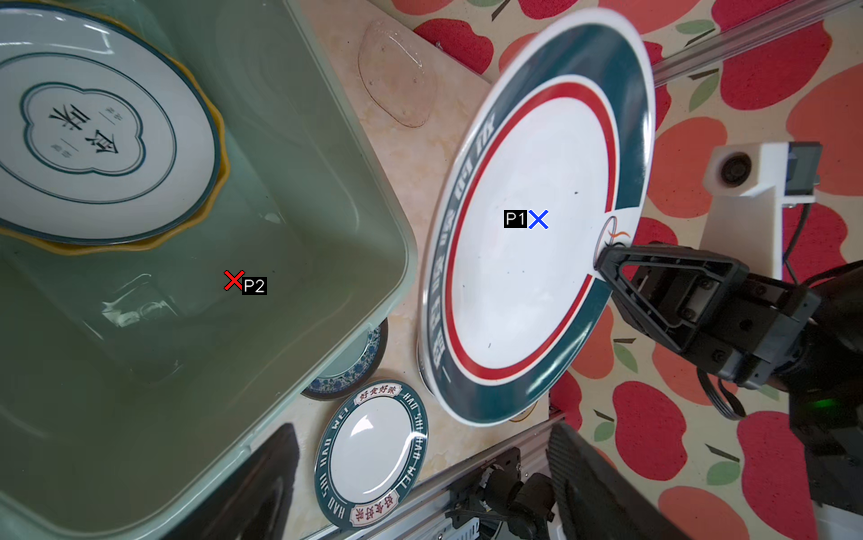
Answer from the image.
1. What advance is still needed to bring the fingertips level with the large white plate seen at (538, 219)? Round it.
Something like 9 cm.
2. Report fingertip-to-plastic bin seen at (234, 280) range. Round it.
33 cm, roughly.
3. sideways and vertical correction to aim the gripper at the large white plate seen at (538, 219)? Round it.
About 6 cm right and 4 cm up.
